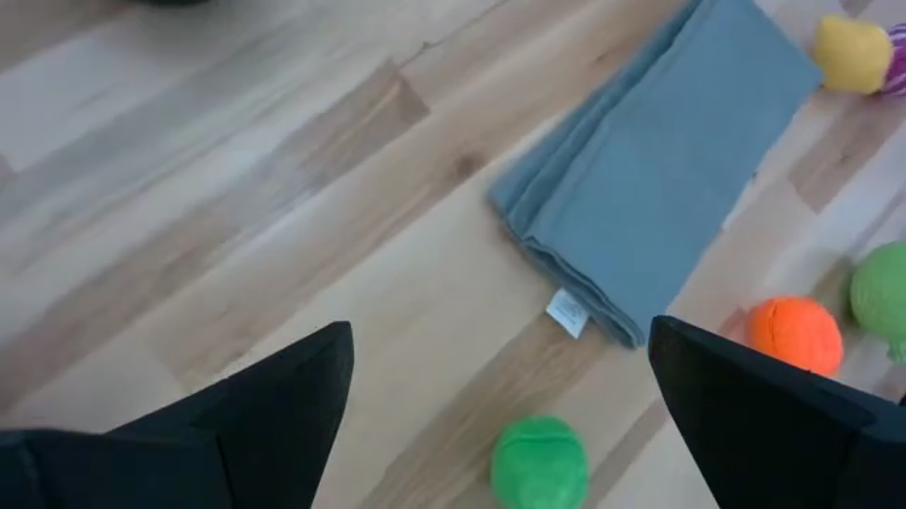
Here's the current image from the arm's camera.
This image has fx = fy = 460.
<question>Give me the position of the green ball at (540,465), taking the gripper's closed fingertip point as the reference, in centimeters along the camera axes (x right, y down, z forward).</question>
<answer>(2.9, 7.9, 10.8)</answer>
